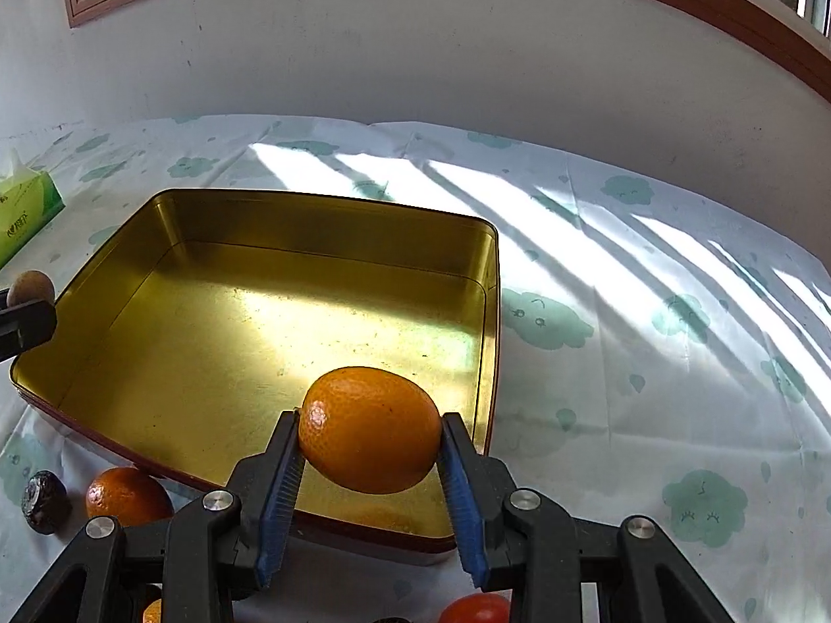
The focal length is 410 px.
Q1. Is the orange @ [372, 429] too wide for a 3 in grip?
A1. No.

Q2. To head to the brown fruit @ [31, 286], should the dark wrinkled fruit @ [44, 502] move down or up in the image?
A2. up

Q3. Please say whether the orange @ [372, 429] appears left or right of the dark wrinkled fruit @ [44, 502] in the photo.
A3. right

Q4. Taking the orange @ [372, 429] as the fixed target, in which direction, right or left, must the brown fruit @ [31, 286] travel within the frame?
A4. right

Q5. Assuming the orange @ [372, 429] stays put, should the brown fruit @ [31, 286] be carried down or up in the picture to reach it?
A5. down

